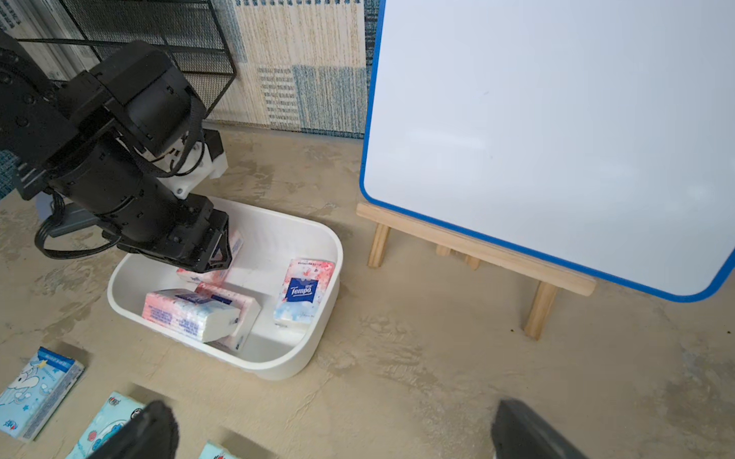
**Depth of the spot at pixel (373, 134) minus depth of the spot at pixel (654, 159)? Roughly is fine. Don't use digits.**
eight centimetres

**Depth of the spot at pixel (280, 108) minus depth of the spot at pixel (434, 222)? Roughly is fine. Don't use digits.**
twenty-seven centimetres

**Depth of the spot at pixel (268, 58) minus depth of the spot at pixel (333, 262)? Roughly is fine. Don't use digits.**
seventeen centimetres

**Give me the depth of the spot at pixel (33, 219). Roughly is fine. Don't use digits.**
fifty-one centimetres

